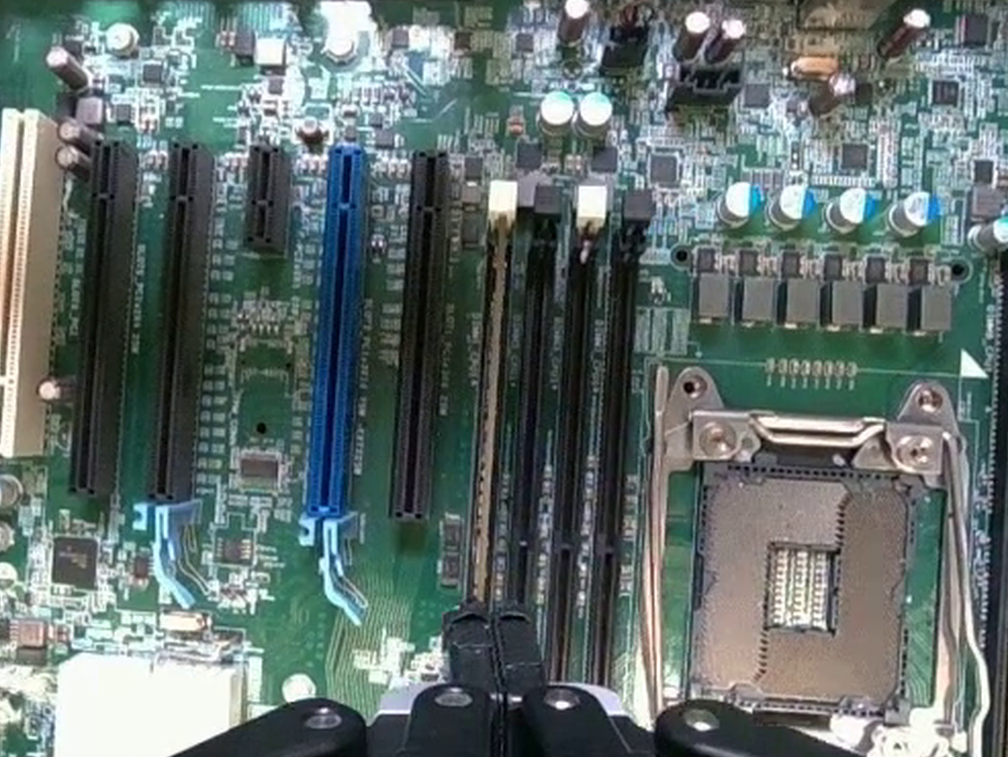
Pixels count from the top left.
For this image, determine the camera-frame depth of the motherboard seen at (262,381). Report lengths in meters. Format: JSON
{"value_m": 0.205}
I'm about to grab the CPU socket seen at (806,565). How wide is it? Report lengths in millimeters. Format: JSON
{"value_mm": 49}
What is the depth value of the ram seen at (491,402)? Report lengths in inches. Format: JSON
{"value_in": 7.8}
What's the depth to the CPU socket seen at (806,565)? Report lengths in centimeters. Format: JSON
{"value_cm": 19.2}
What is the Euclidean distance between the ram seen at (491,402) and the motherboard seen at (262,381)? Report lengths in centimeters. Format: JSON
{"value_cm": 5.8}
